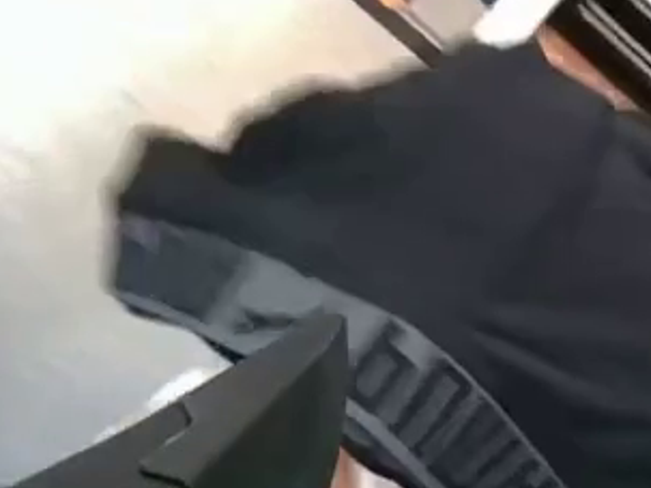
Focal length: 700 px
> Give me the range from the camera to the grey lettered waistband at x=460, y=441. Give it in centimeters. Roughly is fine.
19
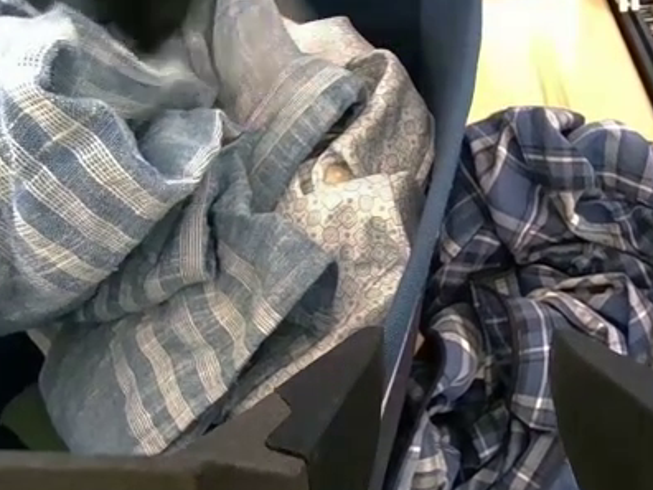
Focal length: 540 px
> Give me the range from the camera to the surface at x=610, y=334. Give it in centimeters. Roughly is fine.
20
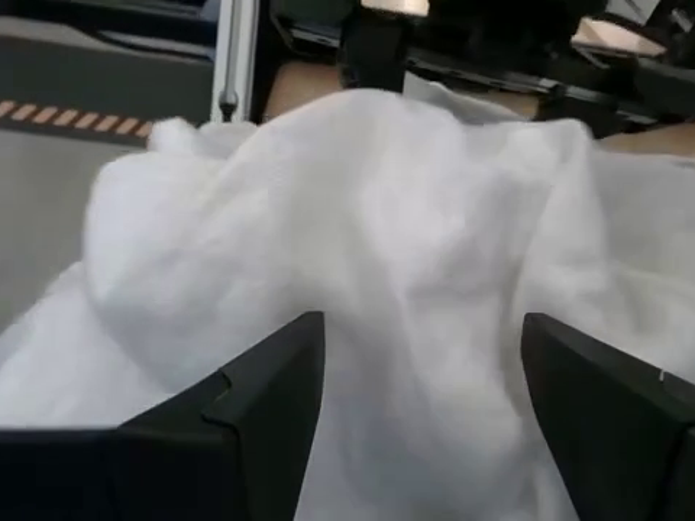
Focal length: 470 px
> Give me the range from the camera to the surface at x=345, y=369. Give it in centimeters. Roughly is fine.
12
